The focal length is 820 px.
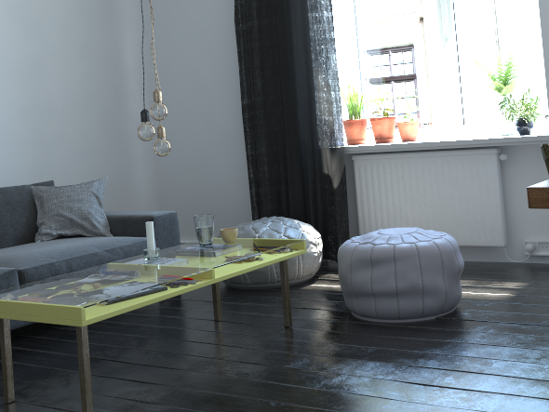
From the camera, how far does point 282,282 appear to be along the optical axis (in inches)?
156

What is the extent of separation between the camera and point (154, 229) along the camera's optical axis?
15.9 feet

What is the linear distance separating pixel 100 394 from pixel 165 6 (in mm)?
3787

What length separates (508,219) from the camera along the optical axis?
505cm

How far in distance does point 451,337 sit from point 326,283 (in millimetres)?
1441

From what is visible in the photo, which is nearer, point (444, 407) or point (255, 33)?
point (444, 407)

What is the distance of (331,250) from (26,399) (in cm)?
269

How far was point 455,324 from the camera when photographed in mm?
3780

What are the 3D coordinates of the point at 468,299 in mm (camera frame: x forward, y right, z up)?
(4238, 982, -464)

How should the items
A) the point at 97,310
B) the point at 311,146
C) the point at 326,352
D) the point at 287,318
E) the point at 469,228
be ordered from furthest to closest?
the point at 311,146 > the point at 469,228 > the point at 287,318 > the point at 326,352 > the point at 97,310

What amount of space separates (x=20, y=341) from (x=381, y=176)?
2467 mm

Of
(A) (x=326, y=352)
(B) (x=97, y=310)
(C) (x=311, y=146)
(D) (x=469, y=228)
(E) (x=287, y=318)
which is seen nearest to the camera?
(B) (x=97, y=310)

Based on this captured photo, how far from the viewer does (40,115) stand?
18.3 ft

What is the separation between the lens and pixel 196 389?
3179 millimetres

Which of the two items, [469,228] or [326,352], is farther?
[469,228]

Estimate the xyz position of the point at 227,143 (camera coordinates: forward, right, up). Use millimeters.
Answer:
(6071, -348, 462)

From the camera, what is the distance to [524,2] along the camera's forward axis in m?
5.16

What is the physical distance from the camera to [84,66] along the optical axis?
19.3ft

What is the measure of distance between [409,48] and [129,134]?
222 cm

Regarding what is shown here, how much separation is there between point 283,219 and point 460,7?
1887 millimetres

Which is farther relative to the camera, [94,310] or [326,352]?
[326,352]

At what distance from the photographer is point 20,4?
213 inches

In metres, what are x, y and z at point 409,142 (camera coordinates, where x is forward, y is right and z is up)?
(5.25, 0.87, 0.41)
